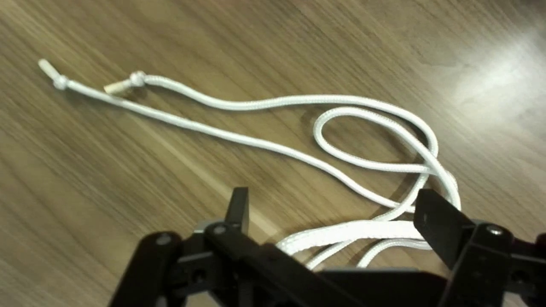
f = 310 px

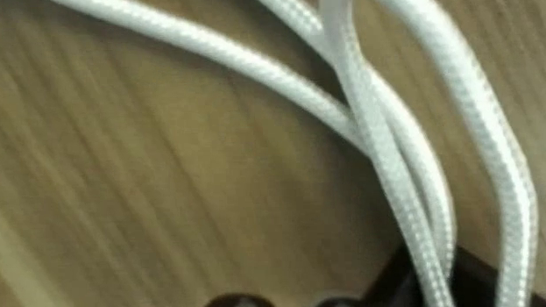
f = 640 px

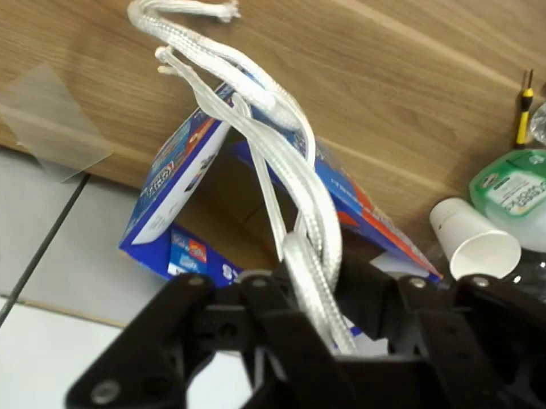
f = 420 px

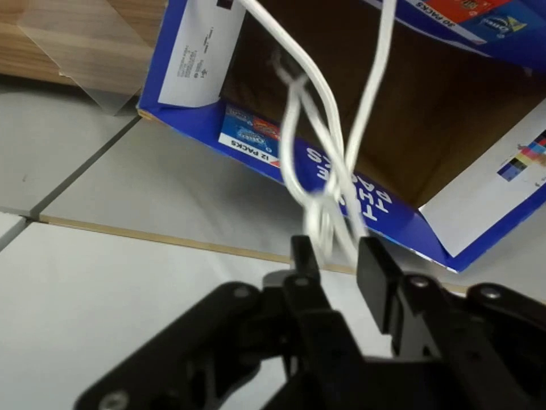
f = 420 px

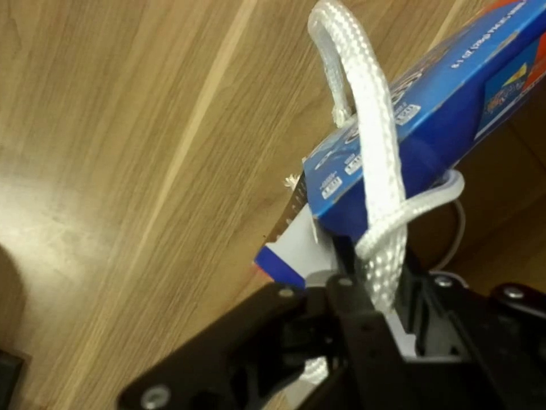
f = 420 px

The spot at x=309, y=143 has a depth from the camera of 39cm.
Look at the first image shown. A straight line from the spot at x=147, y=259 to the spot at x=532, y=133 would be 28cm long.
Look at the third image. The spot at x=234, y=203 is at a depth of 60cm.
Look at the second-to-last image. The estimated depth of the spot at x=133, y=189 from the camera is 34cm.
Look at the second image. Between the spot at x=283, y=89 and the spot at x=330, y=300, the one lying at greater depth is the spot at x=283, y=89.
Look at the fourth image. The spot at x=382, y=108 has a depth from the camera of 47cm.
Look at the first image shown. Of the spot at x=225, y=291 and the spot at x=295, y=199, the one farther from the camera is the spot at x=295, y=199.
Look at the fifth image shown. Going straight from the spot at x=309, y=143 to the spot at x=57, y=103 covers 24cm.
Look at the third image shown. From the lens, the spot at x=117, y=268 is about 45cm away.
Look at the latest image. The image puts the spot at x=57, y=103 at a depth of 41cm.
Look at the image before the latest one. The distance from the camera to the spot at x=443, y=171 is 36cm.
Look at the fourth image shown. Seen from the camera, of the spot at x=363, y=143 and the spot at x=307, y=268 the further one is the spot at x=363, y=143.
